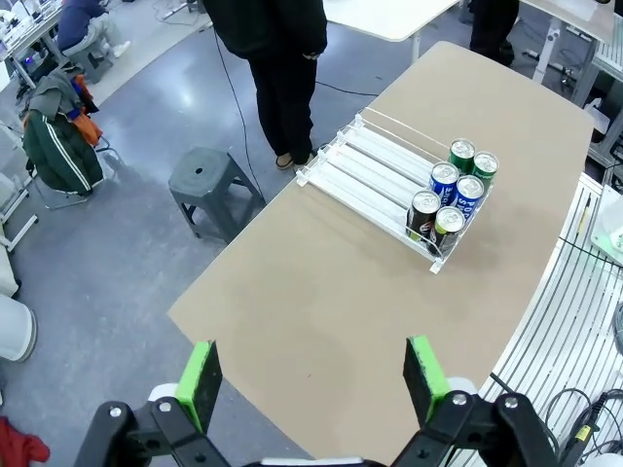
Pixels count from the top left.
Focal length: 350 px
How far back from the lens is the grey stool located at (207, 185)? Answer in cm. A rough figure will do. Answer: Roughly 146 cm from the viewpoint.
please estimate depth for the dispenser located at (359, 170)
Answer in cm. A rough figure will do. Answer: Roughly 81 cm from the viewpoint.
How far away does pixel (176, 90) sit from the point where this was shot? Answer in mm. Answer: The camera is 2520 mm from pixel (176, 90).
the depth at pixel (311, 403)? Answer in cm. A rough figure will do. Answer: The depth is 59 cm.
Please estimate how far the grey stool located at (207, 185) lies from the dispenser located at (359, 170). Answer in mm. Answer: The distance is about 867 mm.
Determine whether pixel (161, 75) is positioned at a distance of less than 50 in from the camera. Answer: Nope.
